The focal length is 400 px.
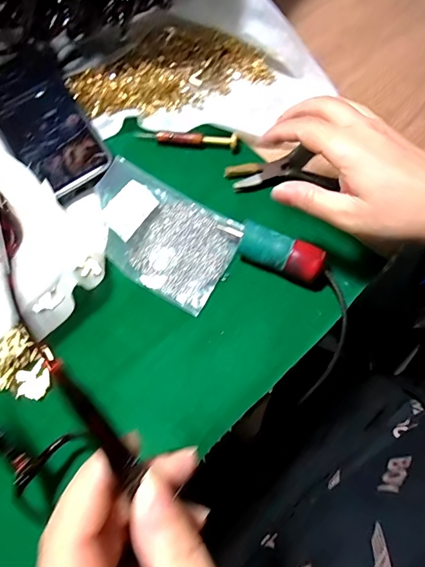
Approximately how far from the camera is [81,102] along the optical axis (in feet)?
1.315

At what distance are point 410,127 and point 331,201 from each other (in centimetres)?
21.1

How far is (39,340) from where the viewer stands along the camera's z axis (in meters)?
0.306

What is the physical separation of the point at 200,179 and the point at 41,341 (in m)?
0.211

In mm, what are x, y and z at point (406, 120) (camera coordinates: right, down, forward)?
(196, -164, 419)

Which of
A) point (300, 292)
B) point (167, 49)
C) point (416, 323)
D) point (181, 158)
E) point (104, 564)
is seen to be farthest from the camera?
point (416, 323)

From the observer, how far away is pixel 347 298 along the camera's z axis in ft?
1.111

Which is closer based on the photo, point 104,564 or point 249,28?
point 104,564

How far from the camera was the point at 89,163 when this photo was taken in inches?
13.83

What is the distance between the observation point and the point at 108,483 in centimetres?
13.6

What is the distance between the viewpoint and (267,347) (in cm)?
31.4

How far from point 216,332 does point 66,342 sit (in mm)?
117

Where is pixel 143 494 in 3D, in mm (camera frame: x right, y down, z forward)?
(-25, 75, 142)

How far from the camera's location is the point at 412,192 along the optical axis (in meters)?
0.251

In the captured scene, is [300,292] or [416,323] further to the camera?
[416,323]

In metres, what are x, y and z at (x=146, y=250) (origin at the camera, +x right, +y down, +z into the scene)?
(-0.056, -0.028, 0.340)

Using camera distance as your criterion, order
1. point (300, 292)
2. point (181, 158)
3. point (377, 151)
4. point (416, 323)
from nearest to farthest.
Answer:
point (377, 151) → point (300, 292) → point (181, 158) → point (416, 323)

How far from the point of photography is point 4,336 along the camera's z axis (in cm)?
30.6

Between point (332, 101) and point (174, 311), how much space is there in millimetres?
189

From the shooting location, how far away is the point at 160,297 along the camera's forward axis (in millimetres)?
323

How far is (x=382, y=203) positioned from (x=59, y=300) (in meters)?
0.247

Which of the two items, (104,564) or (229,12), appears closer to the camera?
(104,564)

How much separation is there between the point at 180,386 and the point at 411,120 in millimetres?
351
